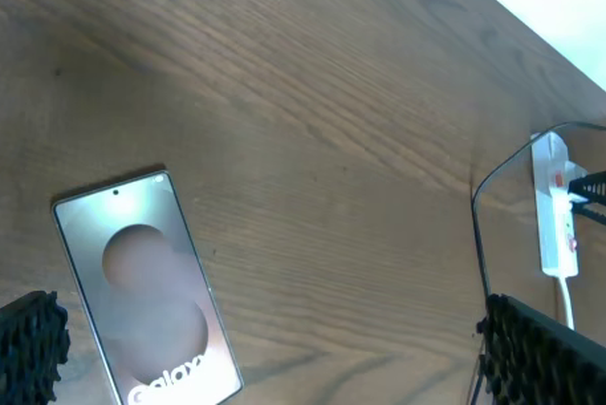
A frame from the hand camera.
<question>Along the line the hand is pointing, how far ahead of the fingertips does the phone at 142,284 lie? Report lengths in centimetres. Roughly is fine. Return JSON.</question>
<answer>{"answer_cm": 15}</answer>
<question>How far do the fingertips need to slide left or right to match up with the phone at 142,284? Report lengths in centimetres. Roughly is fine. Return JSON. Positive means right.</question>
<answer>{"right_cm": -9}</answer>
